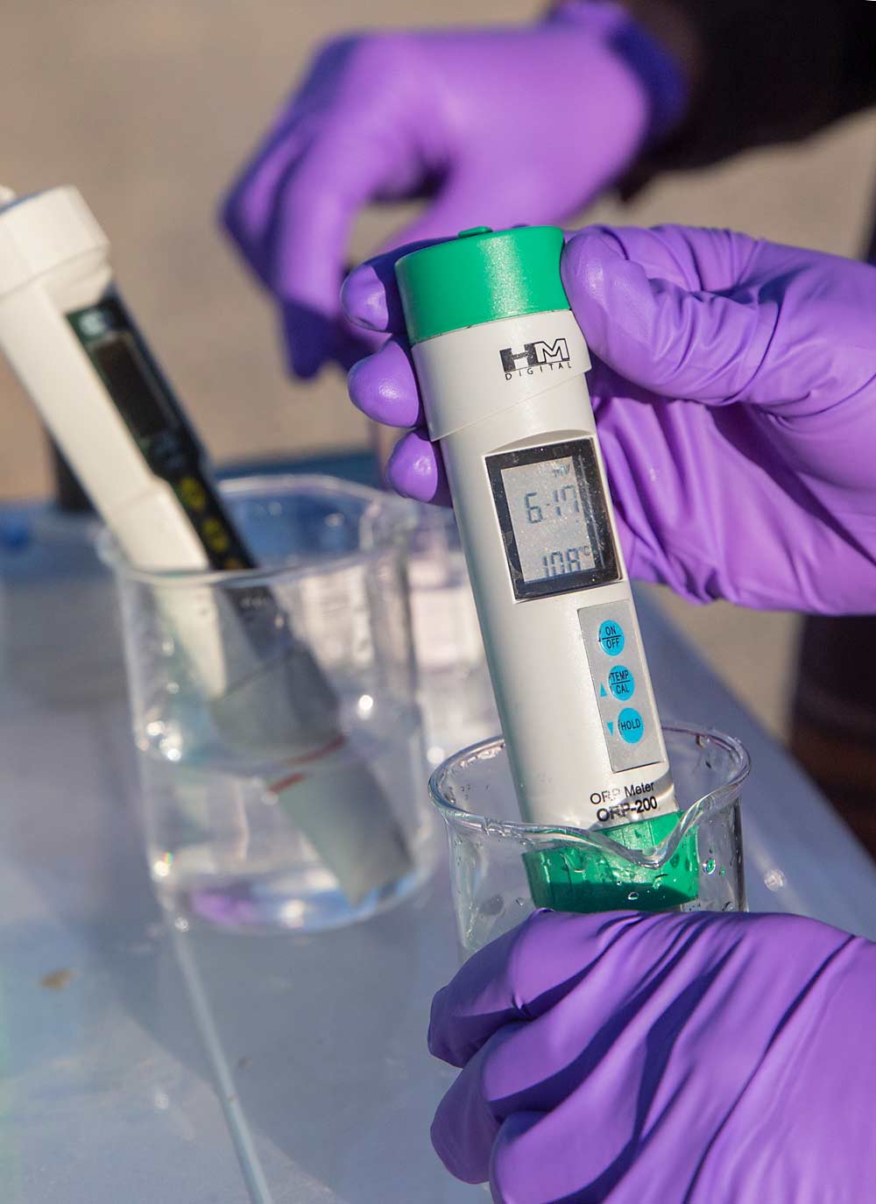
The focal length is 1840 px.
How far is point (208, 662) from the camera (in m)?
0.501
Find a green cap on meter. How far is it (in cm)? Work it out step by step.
Position in the image: (480, 279)
Edges: (402, 299), (559, 259)
Span in pixels = √((559 - 402)² + (299 - 259)²) = 162 px
Real span ≈ 3.4 cm
Depth = focal length × real span / span in pixels = 1840 × 3.4 / 162 = 38.6 cm
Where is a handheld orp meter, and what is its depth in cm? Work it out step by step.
Position in the image: (545, 559)
Edges: (469, 231), (627, 905)
Span in pixels = √((627 - 469)² + (905 - 231)²) = 692 px
Real span ≈ 14.8 cm
Depth = focal length × real span / span in pixels = 1840 × 14.8 / 692 = 39.4 cm
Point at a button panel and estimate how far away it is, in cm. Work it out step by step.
Position in the image: (620, 685)
Edges: (603, 605), (638, 767)
Span in pixels = √((638 - 603)² + (767 - 605)²) = 166 px
Real span ≈ 3.6 cm
Depth = focal length × real span / span in pixels = 1840 × 3.6 / 166 = 39.9 cm
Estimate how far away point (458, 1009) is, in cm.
39.0
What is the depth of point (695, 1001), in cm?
36.7
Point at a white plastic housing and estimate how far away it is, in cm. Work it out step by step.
Position in the image: (554, 624)
Edges: (485, 324), (601, 826)
Span in pixels = √((601 - 485)² + (826 - 324)²) = 515 px
Real span ≈ 11.0 cm
Depth = focal length × real span / span in pixels = 1840 × 11.0 / 515 = 39.3 cm
